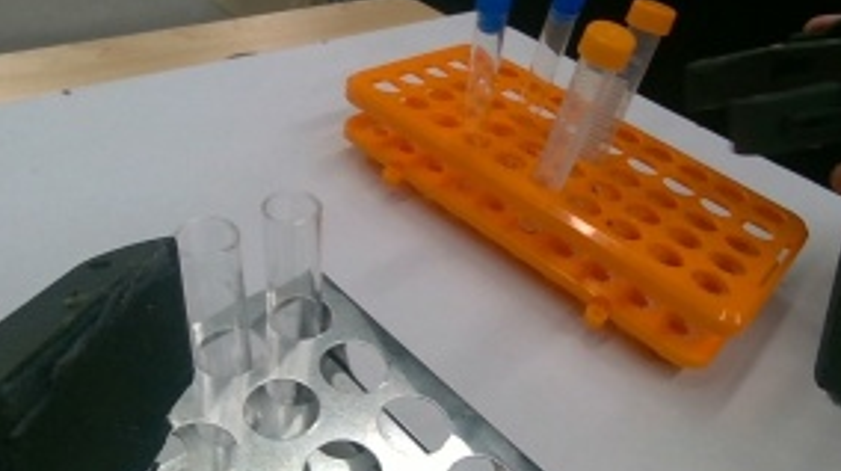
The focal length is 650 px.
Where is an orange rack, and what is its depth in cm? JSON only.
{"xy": [655, 238], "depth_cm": 30.1}
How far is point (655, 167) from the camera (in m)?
0.358
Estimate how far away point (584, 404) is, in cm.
28.0
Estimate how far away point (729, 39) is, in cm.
105.2
